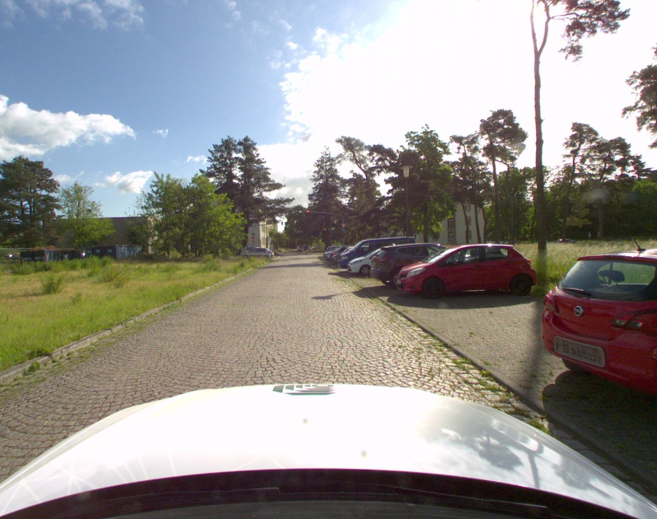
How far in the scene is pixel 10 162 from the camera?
60.7 meters

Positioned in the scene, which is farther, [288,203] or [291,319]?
[288,203]

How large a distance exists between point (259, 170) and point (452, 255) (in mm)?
57488

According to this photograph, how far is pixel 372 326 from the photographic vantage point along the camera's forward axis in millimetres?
7381

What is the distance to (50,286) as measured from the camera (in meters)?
13.1

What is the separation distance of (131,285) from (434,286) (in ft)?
40.5

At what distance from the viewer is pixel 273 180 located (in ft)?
223

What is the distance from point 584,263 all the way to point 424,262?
7.02 metres

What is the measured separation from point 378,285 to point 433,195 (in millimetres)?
36242

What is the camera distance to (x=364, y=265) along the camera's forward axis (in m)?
20.1

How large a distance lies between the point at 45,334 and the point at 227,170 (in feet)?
205

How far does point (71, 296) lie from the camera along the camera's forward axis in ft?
39.8

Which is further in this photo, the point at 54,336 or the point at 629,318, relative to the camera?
the point at 54,336

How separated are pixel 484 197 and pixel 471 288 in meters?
71.3

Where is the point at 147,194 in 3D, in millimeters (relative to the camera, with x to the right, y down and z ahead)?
(-20696, -7230, 40533)

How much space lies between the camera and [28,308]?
9211 mm

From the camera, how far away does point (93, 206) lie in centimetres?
6570

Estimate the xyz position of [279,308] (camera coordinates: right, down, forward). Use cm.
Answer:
(-124, 120, 926)

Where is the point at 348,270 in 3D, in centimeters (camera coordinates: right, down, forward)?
(113, 68, 2408)

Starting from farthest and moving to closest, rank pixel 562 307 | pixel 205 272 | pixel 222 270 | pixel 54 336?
pixel 222 270 → pixel 205 272 → pixel 54 336 → pixel 562 307

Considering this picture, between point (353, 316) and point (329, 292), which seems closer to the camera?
point (353, 316)

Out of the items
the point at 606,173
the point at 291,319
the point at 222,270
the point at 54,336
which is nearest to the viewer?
the point at 54,336

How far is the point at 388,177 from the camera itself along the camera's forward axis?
149ft
